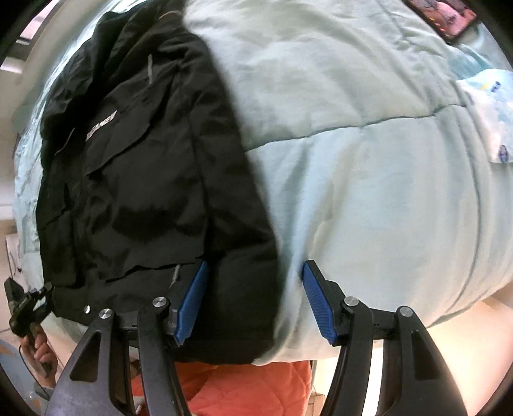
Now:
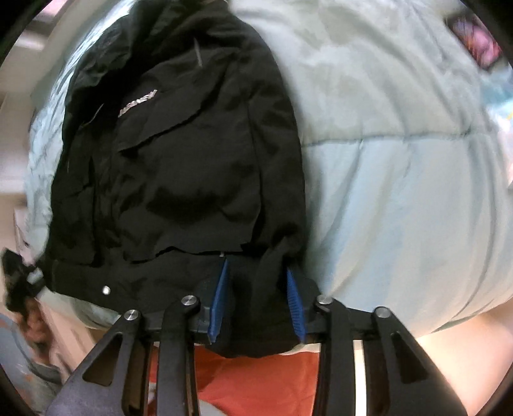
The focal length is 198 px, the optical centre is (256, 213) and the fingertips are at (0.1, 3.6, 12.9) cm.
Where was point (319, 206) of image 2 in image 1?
[270, 208]
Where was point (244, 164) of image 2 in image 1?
[187, 177]
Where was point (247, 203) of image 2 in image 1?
[194, 214]
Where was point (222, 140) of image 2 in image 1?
[169, 154]
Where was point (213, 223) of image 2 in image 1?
[169, 237]
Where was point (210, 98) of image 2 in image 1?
[157, 114]
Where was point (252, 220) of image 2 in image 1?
[201, 230]
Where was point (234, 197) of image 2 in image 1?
[183, 209]
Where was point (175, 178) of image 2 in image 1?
[133, 196]
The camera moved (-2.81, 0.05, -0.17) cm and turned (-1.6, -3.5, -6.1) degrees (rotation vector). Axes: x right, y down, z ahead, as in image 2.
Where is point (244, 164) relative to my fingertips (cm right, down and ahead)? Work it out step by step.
In image 1: (187, 177)
Lens distortion: small
Corrected for the turn = (187, 177) rotated by (1.6, 3.5, 6.1) degrees = (204, 166)
Shift in x = 204 - 244 = -40 px
Pixels from centre = 204 - 256 = -52 px
Depth = (focal length × move right - pixels from centre × move ahead) / shift = (198 × (-2.81) - (-52) × (-0.17)) / (-40) = (-556.38 - 8.84) / (-40) = -565.22 / (-40) = 14.1 cm
Right of the camera = (x - centre x) × depth / focal length = (244 - 256) × 14.1 / 198 = -0.9 cm
Down from the camera = (y - centre y) × depth / focal length = (164 - 213) × 14.1 / 198 = -3.5 cm
Offset = (right, down, depth) - fingertips = (-0.9, -3.5, 14.1) - (0.1, 3.6, 12.9) = (-1.0, -7.1, 1.2) cm
Would closing now pinch that exact spot? no
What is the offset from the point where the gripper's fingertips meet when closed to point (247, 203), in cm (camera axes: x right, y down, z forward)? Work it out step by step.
In image 1: (194, 214)
Lens distortion: small
Corrected for the turn = (194, 214) rotated by (1.6, 3.5, 6.1) degrees = (208, 203)
Shift in x = 208 - 247 = -39 px
Pixels from centre = 208 - 256 = -48 px
Depth = (focal length × move right - pixels from centre × move ahead) / shift = (198 × (-2.81) - (-48) × (-0.17)) / (-39) = (-556.38 - 8.16) / (-39) = -564.54 / (-39) = 14.5 cm
Right of the camera = (x - centre x) × depth / focal length = (247 - 256) × 14.5 / 198 = -0.7 cm
Down from the camera = (y - centre y) × depth / focal length = (203 - 213) × 14.5 / 198 = -0.7 cm
Offset = (right, down, depth) - fingertips = (-0.7, -0.7, 14.5) - (0.1, 3.6, 12.9) = (-0.8, -4.3, 1.6) cm
Would closing now pinch that exact spot? no
